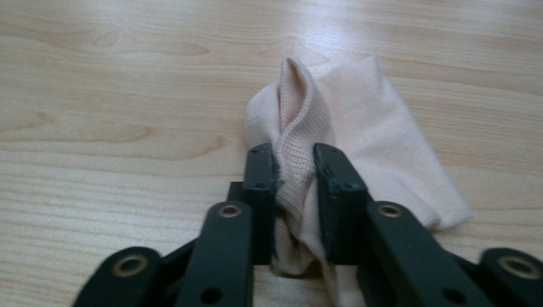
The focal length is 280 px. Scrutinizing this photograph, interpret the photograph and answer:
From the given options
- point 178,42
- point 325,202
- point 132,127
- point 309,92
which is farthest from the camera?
point 178,42

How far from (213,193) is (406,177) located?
7.2 centimetres

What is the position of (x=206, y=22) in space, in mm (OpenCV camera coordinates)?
(-40, -81, 171)

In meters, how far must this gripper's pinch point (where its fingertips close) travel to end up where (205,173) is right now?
0.037

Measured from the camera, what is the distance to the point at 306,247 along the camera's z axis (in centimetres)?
8.2

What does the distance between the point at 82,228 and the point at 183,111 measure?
0.064m

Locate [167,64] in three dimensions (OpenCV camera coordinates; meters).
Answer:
(-0.056, -0.048, 0.150)

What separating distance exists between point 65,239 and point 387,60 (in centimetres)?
17.6

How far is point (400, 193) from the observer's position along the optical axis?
88 mm

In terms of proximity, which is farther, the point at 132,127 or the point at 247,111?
the point at 132,127

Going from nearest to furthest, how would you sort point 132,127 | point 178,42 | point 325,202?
1. point 325,202
2. point 132,127
3. point 178,42

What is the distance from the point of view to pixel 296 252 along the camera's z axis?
0.273ft

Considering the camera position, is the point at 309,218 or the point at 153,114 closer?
the point at 309,218

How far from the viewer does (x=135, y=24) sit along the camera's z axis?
0.546 feet

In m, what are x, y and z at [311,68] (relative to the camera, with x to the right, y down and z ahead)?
(0.023, -0.047, 0.153)

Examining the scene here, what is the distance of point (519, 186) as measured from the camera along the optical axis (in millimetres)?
121

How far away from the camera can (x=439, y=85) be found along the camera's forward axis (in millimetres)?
152

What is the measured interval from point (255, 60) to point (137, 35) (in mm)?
72

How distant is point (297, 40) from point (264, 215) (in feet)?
0.416

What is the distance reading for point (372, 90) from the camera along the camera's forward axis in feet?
0.364

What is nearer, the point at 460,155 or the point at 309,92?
the point at 309,92

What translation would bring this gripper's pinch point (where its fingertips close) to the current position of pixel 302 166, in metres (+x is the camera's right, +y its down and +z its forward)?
(0.001, -0.002, -0.025)

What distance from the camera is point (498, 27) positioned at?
182mm

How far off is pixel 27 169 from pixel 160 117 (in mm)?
57

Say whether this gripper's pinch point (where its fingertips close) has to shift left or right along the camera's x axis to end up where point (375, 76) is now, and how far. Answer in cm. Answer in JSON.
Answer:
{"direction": "right", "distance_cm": 3.5}

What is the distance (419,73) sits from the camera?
0.156 meters

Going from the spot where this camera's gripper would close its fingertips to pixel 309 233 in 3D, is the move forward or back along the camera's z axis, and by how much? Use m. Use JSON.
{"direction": "back", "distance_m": 0.032}
